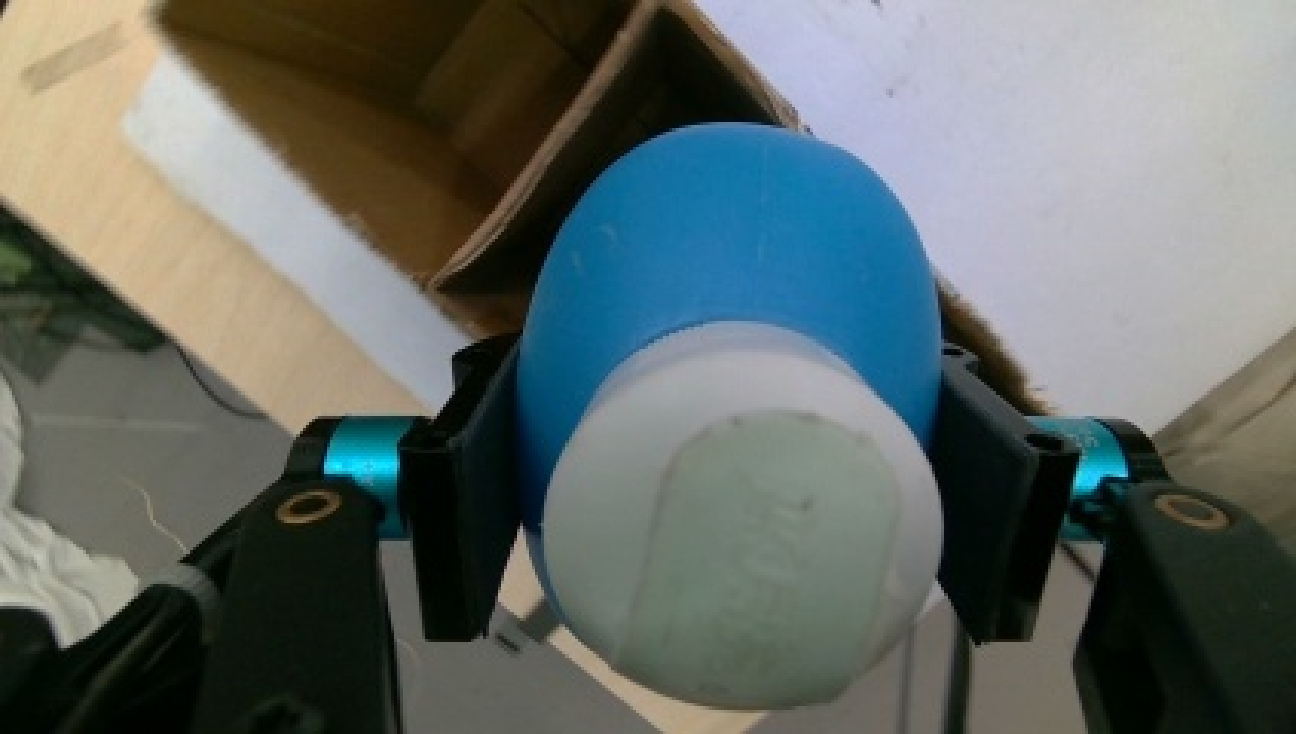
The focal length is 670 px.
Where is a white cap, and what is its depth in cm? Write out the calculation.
Position in the image: (744, 500)
Endpoints: (593, 401), (886, 646)
Apparent size = √((886 − 593)² + (646 − 401)²) = 382 px
Physical size ≈ 3.8 cm
Depth = focal length × physical size ÷ apparent size = 670 × 3.8 ÷ 382 = 6.7 cm
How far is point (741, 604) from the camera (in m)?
0.065
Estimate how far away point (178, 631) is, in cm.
6.4
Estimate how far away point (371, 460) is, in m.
0.082
